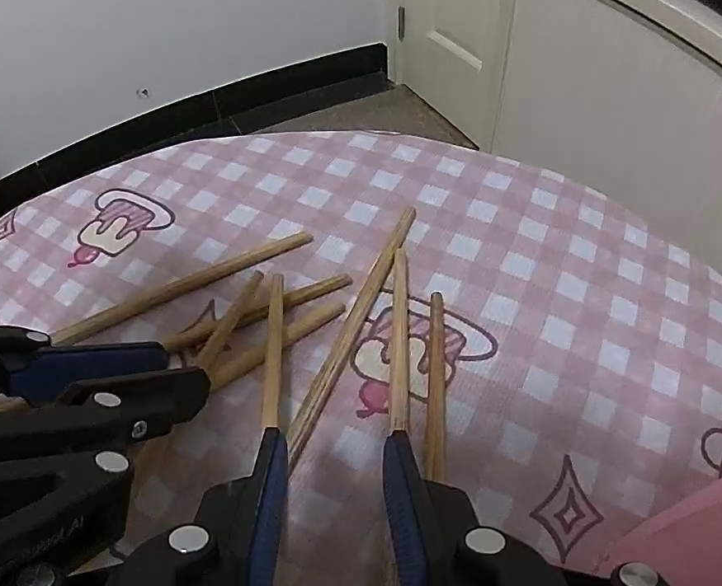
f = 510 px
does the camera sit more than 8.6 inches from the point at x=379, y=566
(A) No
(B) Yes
A
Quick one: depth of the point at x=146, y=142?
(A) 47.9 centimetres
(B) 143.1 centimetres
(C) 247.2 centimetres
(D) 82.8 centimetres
B
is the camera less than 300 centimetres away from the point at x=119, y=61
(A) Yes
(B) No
A
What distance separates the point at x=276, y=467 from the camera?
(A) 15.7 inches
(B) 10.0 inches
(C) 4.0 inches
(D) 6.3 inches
C
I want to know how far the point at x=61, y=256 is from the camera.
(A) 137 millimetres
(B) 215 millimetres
B
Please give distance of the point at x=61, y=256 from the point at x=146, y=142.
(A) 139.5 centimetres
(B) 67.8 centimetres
A
